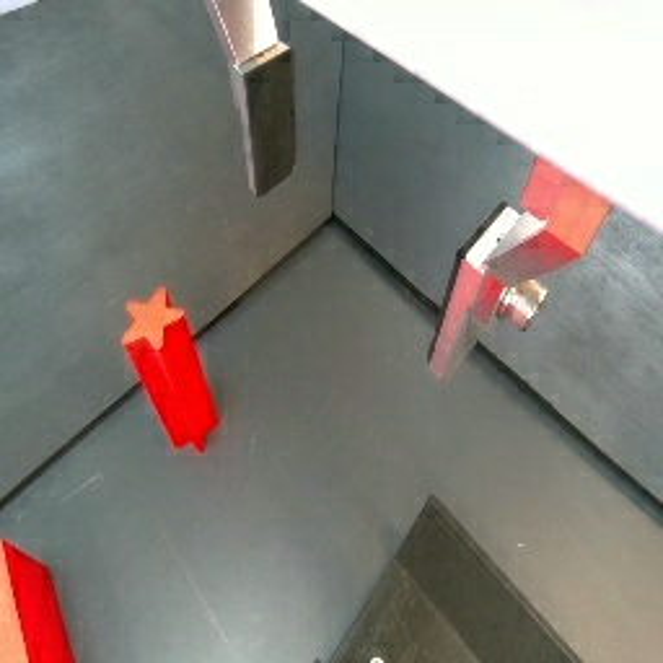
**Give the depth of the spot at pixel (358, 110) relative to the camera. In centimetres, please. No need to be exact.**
38 centimeters

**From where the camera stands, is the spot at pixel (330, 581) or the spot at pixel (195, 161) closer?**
The spot at pixel (330, 581)

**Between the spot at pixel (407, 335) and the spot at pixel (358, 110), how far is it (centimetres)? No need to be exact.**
17 centimeters

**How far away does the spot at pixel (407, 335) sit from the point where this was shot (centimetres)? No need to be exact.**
35 centimeters

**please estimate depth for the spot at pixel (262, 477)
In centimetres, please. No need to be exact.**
29 centimeters

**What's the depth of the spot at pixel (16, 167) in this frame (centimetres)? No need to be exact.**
27 centimeters

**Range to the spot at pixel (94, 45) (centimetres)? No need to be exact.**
29 centimeters

